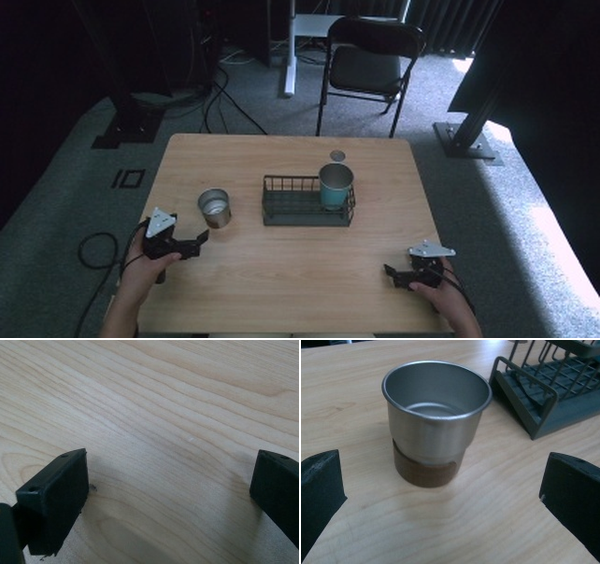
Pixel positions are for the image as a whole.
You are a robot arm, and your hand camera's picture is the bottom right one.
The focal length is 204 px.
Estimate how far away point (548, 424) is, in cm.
23.3
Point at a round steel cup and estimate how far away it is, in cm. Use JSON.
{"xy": [435, 420], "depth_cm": 12.1}
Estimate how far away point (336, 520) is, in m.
0.17
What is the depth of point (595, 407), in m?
0.26
